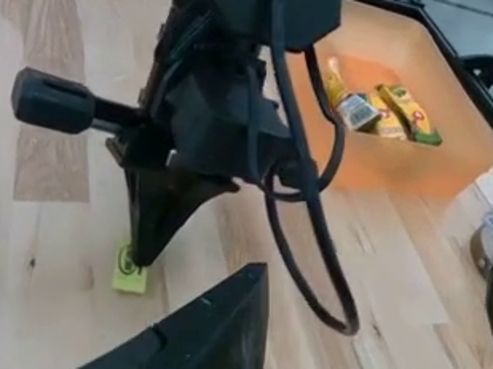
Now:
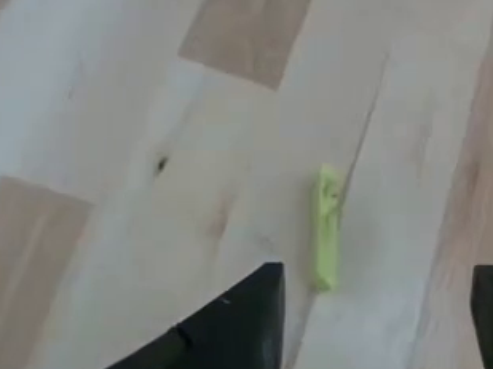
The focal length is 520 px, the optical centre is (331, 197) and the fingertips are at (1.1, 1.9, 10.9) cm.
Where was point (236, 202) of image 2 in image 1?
[94, 266]
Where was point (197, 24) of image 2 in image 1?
[18, 181]
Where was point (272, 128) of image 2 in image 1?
[96, 222]
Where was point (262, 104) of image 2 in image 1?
[84, 211]
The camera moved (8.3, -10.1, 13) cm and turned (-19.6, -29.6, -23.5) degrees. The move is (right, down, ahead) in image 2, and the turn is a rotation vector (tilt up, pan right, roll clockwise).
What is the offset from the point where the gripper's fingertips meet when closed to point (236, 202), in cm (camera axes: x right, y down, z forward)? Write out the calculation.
Same point in image 1: (94, 266)
Lens distortion: small
Corrected for the turn = (94, 266) rotated by (19.6, 29.6, 23.5) degrees = (399, 47)
Disparity in x = 399 - 236 = 163 px
Pixels from centre = 399 - 331 = 68 px
Depth = (focal length · move right - pixels from centre · move ahead) / disparity = (520 · 8.3 - 68 · 13) / 163 = (4316 - 884) / 163 = 3432 / 163 = 21.1 cm
Right of the camera = (x - centre x) · depth / focal length = (236 - 331) · 21.1 / 520 = -3.9 cm
Down from the camera = (y - centre y) · depth / focal length = (202 - 197) · 21.1 / 520 = 0.2 cm
From the fingertips = (right, down, depth) - fingertips = (-3.9, 0.2, 21.1) - (1.1, 1.9, 10.9) = (-5.0, -1.7, 10.2) cm
Would closing now pinch that exact spot? no
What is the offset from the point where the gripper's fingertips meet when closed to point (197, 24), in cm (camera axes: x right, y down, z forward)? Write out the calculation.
Same point in image 1: (18, 181)
Lens distortion: small
Corrected for the turn = (18, 181) rotated by (19.6, 29.6, 23.5) degrees = (365, -58)
Disparity in x = 365 - 197 = 168 px
Pixels from centre = 365 - 331 = 34 px
Depth = (focal length · move right - pixels from centre · move ahead) / disparity = (520 · 8.3 - 34 · 13) / 168 = (4316 - 442) / 168 = 3874 / 168 = 23.1 cm
Right of the camera = (x - centre x) · depth / focal length = (197 - 331) · 23.1 / 520 = -6.0 cm
Down from the camera = (y - centre y) · depth / focal length = (24 - 197) · 23.1 / 520 = -7.7 cm
From the fingertips = (right, down, depth) - fingertips = (-6.0, -7.7, 23.1) - (1.1, 1.9, 10.9) = (-7.1, -9.6, 12.2) cm
Would closing now pinch that exact spot? no
